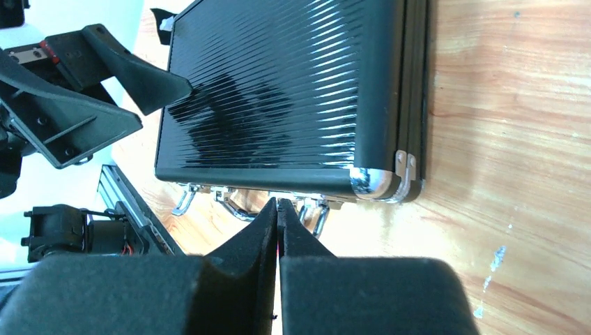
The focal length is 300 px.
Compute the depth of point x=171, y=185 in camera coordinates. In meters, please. Along the camera's viewing axis, point x=171, y=185 is 0.470 m out.
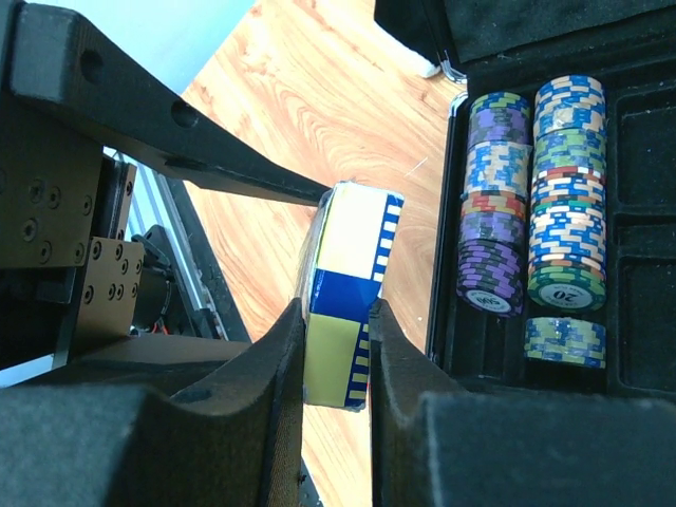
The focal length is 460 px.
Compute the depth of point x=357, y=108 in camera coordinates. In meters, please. Along the camera's viewing axis, point x=357, y=108 is 0.424 m out.
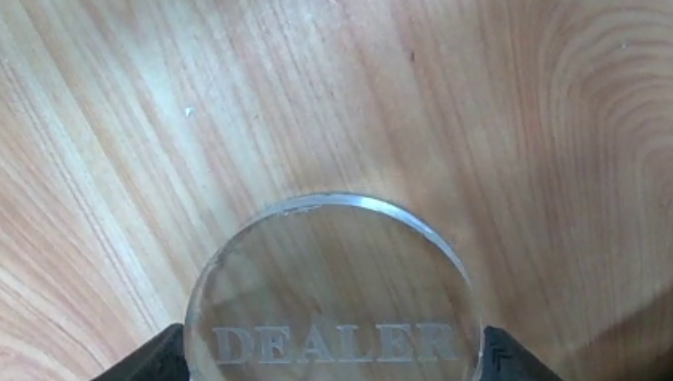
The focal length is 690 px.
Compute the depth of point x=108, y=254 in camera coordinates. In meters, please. Along the camera's viewing axis, point x=108, y=254 is 0.154 m out.
